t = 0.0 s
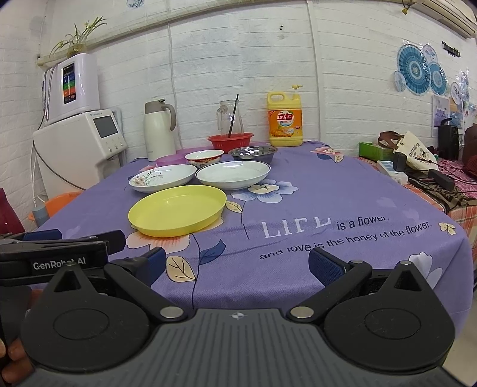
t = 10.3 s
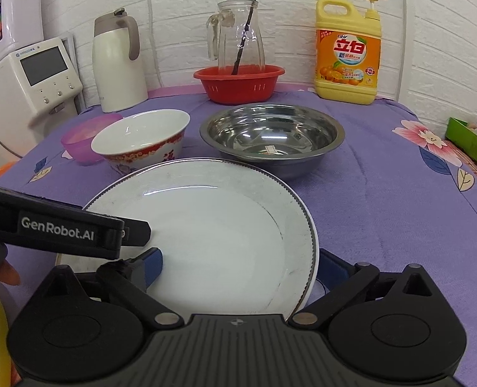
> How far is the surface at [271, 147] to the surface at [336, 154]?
0.081 metres or so.
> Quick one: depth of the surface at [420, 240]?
0.150 metres, roughly.
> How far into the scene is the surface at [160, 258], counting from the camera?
The surface at [160, 258] sits about 0.140 metres away.
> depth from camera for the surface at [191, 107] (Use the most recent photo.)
I'd say 0.430 metres.
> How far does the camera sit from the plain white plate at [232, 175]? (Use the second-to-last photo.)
Close to 0.551 metres.
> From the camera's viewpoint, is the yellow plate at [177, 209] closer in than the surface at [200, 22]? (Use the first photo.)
Yep.
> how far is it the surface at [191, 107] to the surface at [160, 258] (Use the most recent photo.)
About 0.359 metres, straight-line.
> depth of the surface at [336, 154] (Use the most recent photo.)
Somewhere near 0.262 metres.
